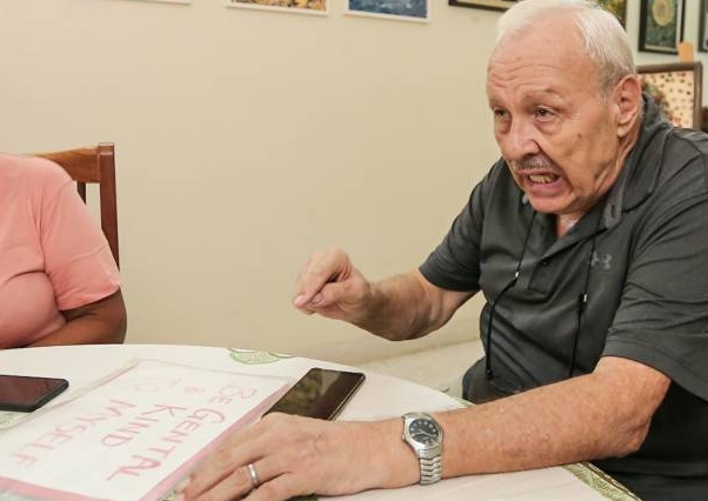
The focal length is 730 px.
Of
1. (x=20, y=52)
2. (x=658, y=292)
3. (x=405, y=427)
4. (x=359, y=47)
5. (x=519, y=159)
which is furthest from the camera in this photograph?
(x=359, y=47)

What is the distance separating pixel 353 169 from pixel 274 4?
0.80m

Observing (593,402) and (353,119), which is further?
(353,119)

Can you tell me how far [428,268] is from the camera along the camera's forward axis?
1.52 meters

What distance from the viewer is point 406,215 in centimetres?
352

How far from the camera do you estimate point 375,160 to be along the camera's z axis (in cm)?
336

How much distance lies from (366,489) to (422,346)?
2912 millimetres

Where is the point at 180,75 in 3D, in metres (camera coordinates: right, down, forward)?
(-0.67, -0.68, 2.79)

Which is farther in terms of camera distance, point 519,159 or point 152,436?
point 519,159

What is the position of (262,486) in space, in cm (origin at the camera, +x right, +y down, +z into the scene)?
(-9, 23, 73)

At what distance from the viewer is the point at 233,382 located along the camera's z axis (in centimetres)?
104

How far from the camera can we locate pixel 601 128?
1.11 metres

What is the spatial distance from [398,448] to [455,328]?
304cm

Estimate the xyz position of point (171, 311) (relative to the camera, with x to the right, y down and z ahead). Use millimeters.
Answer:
(-735, 241, 2919)

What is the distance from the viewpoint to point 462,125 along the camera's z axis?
361 centimetres

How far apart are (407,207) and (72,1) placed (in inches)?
68.2

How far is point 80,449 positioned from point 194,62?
2228mm

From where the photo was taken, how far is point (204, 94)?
9.36ft

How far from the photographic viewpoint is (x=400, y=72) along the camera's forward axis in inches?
132

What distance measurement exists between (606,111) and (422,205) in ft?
8.07

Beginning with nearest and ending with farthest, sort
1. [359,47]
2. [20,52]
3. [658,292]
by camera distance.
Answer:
[658,292]
[20,52]
[359,47]

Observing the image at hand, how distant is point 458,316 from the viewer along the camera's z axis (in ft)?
12.4
